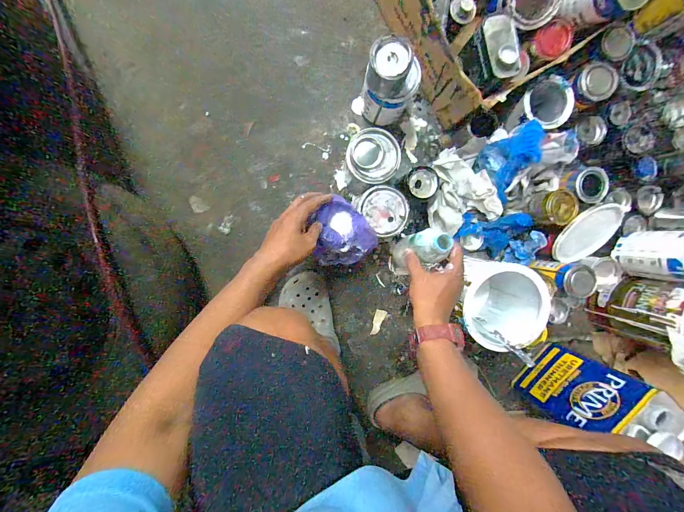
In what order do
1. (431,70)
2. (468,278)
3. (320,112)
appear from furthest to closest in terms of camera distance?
(320,112), (431,70), (468,278)

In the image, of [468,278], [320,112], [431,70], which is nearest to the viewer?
[468,278]

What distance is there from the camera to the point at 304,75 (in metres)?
0.669

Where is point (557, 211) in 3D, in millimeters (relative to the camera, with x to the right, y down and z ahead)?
(446, -92, 593)

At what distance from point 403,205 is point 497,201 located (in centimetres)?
23.5

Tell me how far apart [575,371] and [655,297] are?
221mm

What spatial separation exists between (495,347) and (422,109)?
0.545 metres

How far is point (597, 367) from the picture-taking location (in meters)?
0.615

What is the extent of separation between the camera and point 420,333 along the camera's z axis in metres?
0.415

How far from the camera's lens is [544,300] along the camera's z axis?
53.2 cm

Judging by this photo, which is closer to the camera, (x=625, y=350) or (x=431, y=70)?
(x=431, y=70)

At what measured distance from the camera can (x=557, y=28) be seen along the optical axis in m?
0.569

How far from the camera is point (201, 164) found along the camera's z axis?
0.650m

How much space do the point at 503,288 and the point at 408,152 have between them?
0.394m

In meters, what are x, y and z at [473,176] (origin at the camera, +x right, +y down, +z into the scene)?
(0.306, -0.186, 0.668)

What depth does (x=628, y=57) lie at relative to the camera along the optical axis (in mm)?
574

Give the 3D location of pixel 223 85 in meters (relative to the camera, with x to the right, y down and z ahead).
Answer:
(-0.264, -0.381, 0.643)

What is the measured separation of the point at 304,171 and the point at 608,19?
0.638m

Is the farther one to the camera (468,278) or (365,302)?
(365,302)

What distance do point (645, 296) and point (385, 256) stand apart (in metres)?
0.561

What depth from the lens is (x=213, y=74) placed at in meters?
0.638

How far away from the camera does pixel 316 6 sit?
650 mm
